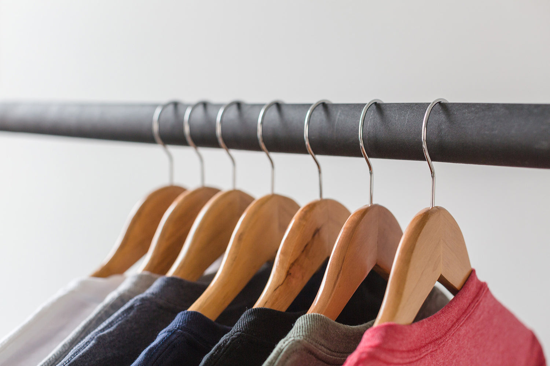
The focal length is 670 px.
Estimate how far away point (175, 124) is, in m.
0.709
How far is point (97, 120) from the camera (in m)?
0.762
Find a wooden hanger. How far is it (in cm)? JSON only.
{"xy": [425, 257], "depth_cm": 51.1}
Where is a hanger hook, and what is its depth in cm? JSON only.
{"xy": [426, 147], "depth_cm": 50.8}
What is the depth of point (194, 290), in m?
0.651
